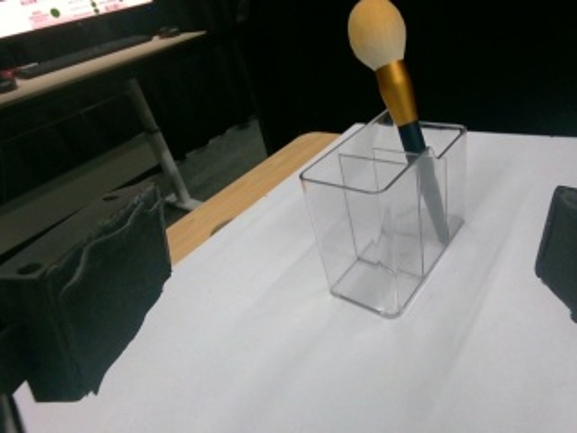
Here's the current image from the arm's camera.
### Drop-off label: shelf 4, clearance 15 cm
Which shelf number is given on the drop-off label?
Shelf 4

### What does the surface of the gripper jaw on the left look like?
It is dark and rough, with a ragged, torn-looking edge.

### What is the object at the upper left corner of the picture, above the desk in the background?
It is a lit screen, only partly in view.

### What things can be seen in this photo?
Makeup brush, clear divided holder, white table covering, gripper jaws, desk, keyboard, screen

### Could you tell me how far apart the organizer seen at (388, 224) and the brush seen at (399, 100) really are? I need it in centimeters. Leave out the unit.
11.9

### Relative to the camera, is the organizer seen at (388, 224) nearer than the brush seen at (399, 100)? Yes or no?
yes

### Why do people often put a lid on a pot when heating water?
A lid keeps the heat in, so the water boils sooner.

